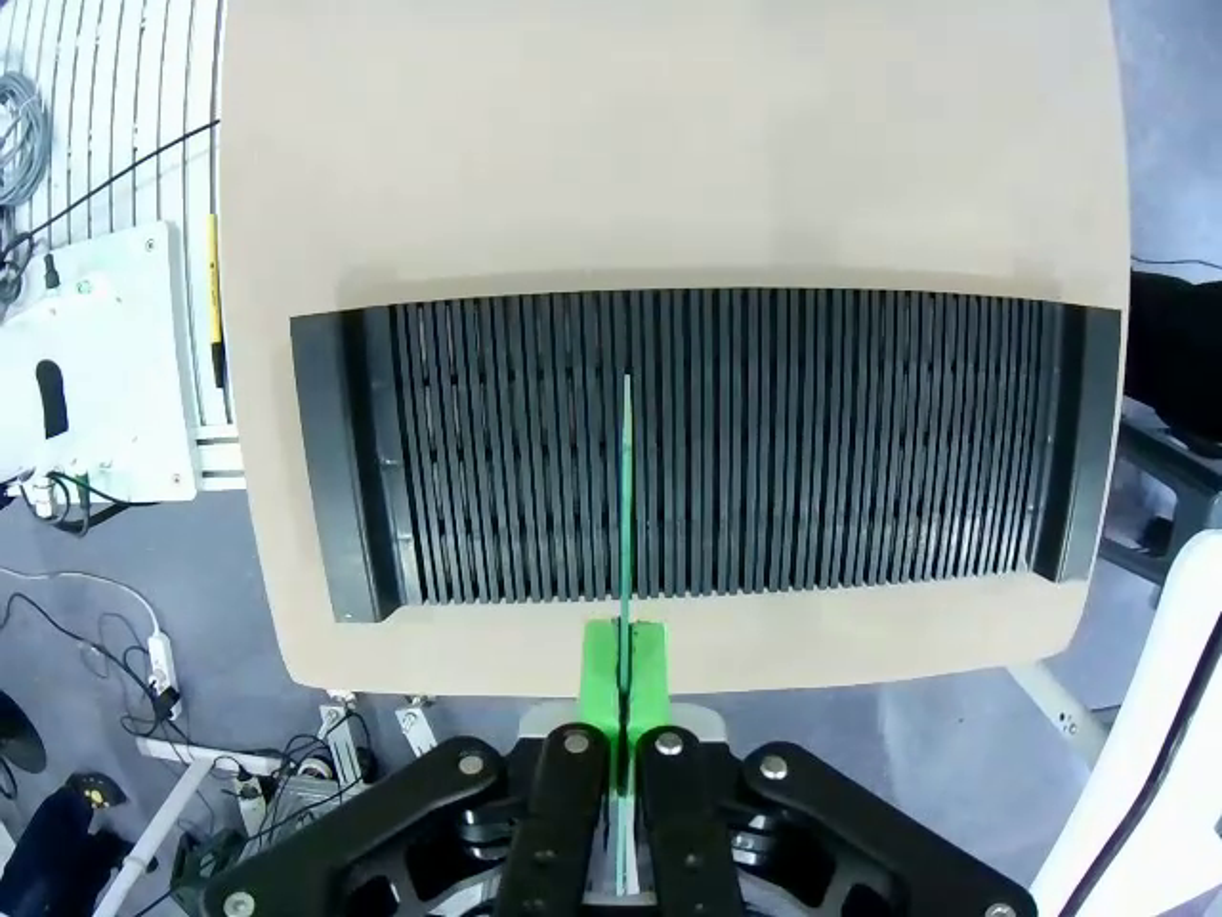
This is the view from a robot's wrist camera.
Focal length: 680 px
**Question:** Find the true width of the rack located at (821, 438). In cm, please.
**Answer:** Somewhere near 17.7 cm.

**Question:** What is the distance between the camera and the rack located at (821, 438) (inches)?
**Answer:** 14.8 in, roughly.

